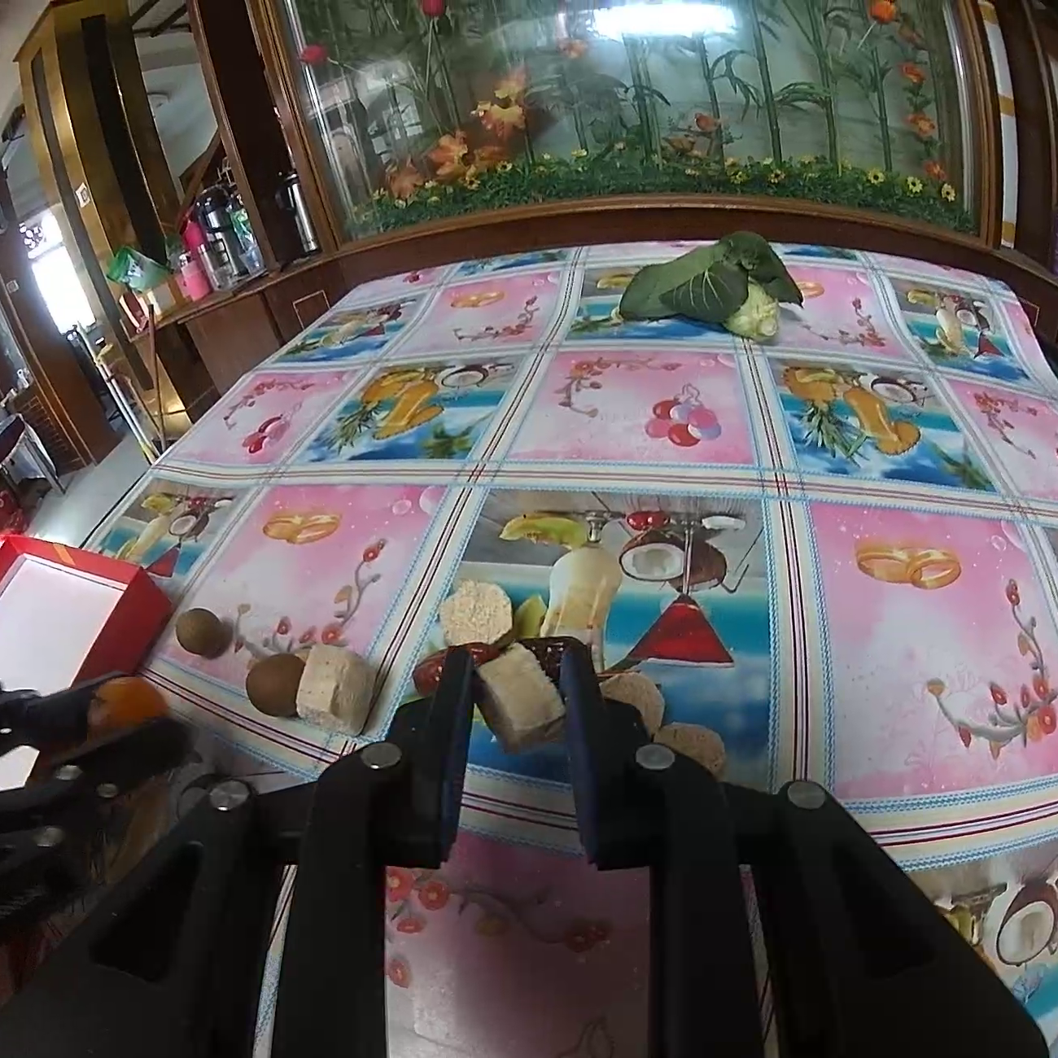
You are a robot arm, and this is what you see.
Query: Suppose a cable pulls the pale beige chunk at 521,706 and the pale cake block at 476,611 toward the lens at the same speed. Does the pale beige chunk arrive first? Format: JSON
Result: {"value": "yes"}
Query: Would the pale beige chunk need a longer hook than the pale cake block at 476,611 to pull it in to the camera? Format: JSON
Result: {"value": "no"}
